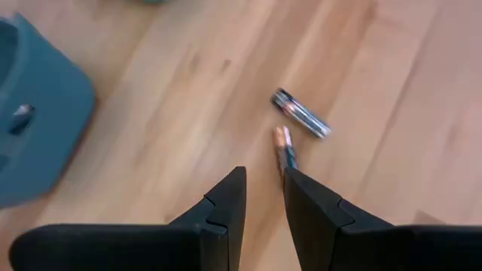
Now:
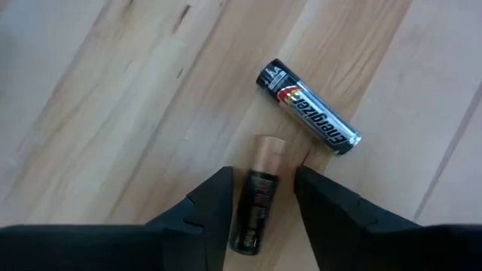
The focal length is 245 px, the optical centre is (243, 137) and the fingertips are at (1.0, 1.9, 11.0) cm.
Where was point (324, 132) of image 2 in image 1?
[310, 128]
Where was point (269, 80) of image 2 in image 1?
[278, 100]
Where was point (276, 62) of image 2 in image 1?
[281, 90]
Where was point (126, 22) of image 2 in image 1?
[194, 71]
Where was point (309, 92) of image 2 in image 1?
[300, 106]
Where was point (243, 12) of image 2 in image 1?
[260, 64]
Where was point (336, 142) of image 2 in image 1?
[318, 133]
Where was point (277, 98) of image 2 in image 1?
[283, 110]
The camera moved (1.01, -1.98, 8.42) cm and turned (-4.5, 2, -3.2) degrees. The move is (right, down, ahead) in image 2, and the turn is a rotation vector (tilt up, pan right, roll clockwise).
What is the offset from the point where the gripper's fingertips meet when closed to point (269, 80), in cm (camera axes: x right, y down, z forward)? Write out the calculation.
Match in image 1: (278, 100)
Lens distortion: small
Corrected for the turn = (278, 100) rotated by (4.5, -2, 3.2) degrees = (272, 82)
Parallax in x = 272 - 269 = 3 px, too small to triangulate
Depth: about 9.1 cm
Right of the camera = (x - centre x) * depth / focal length = (269 - 243) * 9.1 / 245 = 1.0 cm
Down from the camera = (y - centre y) * depth / focal length = (80 - 137) * 9.1 / 245 = -2.1 cm
From the fingertips = (right, down, depth) - fingertips = (1.0, -2.1, 9.1) - (1.0, 1.9, 11.0) = (0.0, -4.0, -1.9) cm
Between the fingers? no
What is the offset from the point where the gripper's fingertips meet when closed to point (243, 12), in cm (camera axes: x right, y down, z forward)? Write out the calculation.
Match in image 1: (260, 64)
Lens distortion: small
Corrected for the turn = (260, 64) rotated by (4.5, -2, 3.2) degrees = (256, 44)
Parallax in y = 44 - 12 = 32 px
Pixels from centre = 44 - 137 = -93 px
Depth = (focal length * move down - pixels from centre * move ahead) / parallax = (245 * (-1.98) - (-93) * 8.42) / 32 = (-485.1 - (-783.06)) / 32 = 297.96 / 32 = 9.3 cm
Right of the camera = (x - centre x) * depth / focal length = (243 - 243) * 9.3 / 245 = 0.0 cm
Down from the camera = (y - centre y) * depth / focal length = (12 - 137) * 9.3 / 245 = -4.7 cm
From the fingertips = (right, down, depth) - fingertips = (0.0, -4.7, 9.3) - (1.0, 1.9, 11.0) = (-1.0, -6.6, -1.7) cm
Between the fingers? no
